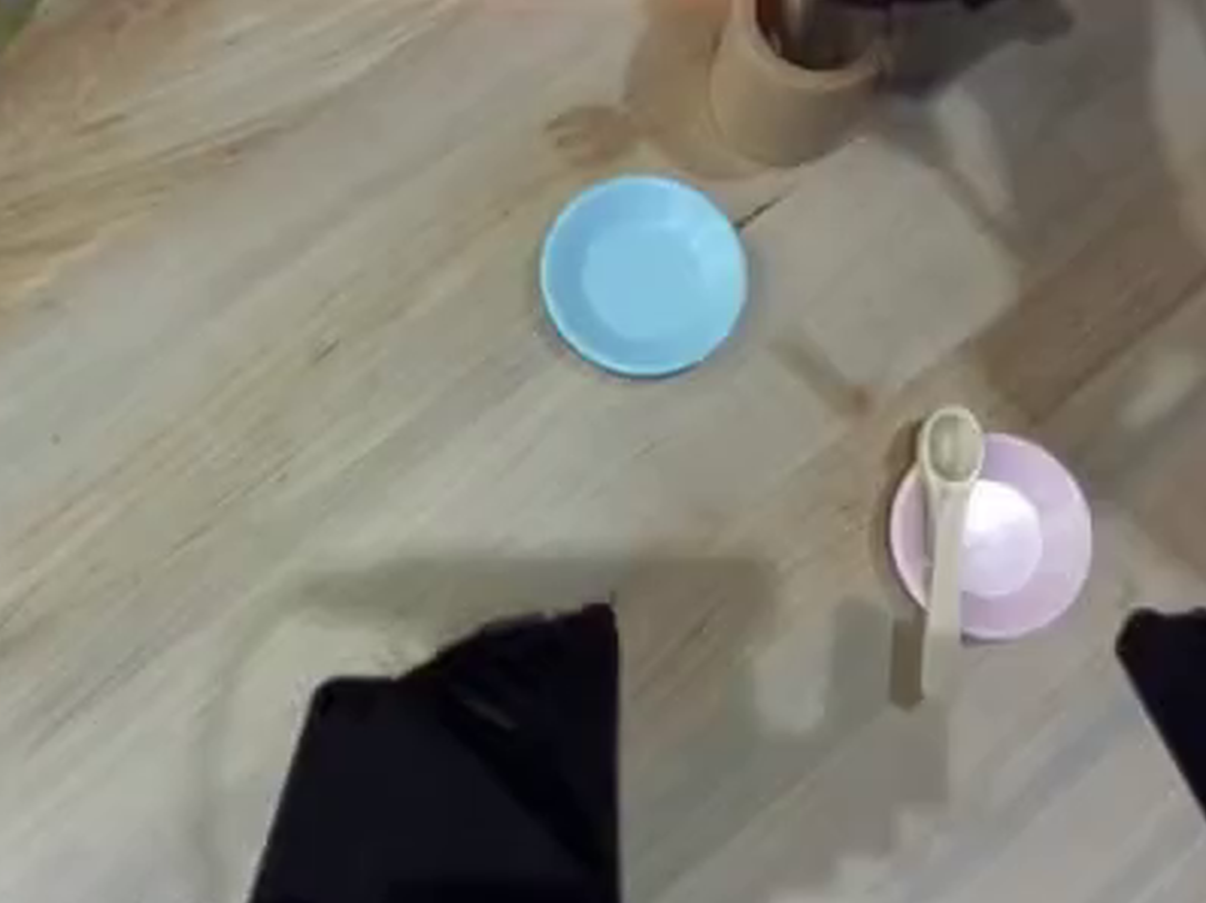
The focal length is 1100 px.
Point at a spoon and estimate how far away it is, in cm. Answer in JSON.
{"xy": [949, 449], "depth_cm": 42.4}
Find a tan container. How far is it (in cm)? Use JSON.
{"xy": [789, 107], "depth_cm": 40.5}
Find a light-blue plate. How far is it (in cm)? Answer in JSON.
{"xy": [640, 249], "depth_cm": 43.1}
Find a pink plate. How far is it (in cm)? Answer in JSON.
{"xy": [1031, 531], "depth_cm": 42.9}
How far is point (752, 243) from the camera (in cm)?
44.0
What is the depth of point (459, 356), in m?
0.42
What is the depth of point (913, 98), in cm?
45.4
